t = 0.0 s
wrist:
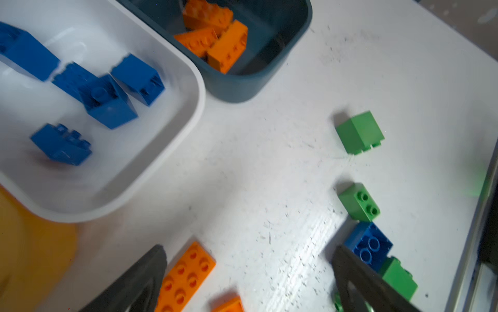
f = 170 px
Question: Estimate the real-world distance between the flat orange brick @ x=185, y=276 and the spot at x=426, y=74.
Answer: About 0.452 metres.

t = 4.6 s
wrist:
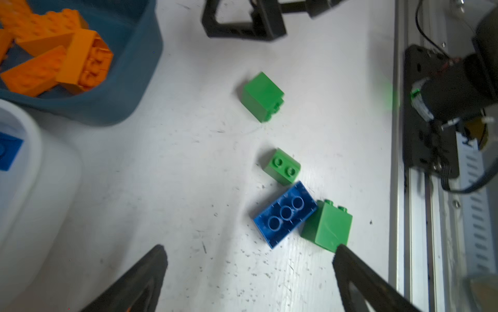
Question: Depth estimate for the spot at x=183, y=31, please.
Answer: About 0.245 metres.

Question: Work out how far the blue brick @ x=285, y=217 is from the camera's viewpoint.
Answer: About 0.179 metres.

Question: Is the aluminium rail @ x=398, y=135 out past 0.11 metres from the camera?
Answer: Yep.

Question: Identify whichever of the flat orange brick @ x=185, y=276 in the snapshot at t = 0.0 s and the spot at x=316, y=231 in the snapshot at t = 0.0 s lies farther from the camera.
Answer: The spot at x=316, y=231 in the snapshot at t = 0.0 s.

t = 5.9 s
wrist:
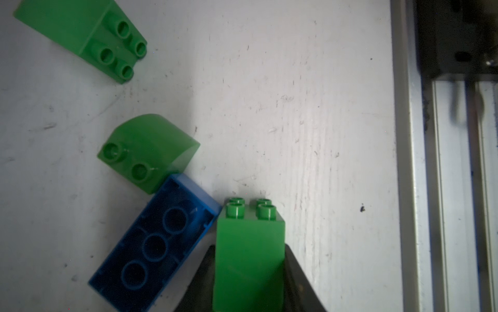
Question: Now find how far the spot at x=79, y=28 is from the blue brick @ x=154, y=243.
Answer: About 0.105 metres.

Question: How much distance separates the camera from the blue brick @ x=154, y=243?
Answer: About 0.090 metres.

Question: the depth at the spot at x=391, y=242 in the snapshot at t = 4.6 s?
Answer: About 0.206 metres.

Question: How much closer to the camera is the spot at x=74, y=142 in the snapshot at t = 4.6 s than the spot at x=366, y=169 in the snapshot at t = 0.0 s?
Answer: 0.046 metres.

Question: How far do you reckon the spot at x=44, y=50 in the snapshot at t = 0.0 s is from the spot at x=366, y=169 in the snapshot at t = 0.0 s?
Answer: About 0.413 metres.

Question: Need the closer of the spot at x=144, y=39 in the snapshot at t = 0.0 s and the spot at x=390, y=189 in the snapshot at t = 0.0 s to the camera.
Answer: The spot at x=144, y=39 in the snapshot at t = 0.0 s.

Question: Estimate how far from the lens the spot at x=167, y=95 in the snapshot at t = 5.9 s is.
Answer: About 0.115 metres.

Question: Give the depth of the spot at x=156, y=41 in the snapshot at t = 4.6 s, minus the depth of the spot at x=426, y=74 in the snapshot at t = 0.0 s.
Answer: -0.095 metres.

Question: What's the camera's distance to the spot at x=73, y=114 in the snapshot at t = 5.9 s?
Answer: About 0.113 metres.

